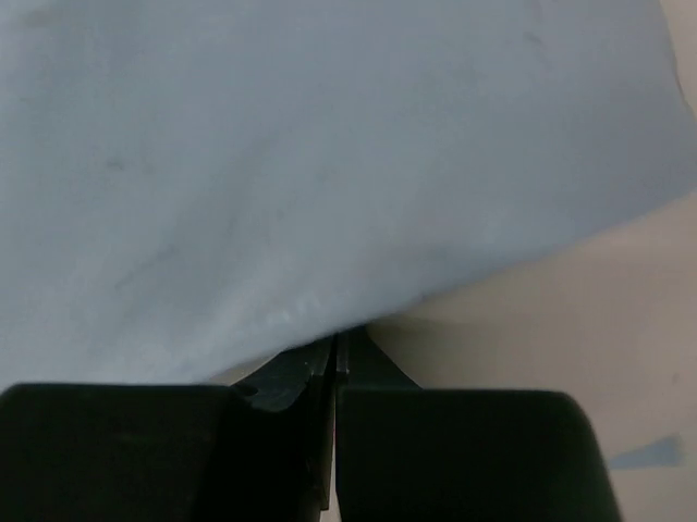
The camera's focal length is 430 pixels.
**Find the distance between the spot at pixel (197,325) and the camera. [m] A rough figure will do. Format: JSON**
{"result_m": 0.13}

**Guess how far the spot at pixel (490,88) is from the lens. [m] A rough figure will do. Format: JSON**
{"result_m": 0.12}

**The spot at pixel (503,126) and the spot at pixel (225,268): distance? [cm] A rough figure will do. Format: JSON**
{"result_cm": 9}

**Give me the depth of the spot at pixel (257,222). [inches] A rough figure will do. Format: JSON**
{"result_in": 5}

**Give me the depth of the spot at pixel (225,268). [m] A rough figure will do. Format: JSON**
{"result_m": 0.13}

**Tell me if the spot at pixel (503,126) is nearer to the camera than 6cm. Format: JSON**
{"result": false}

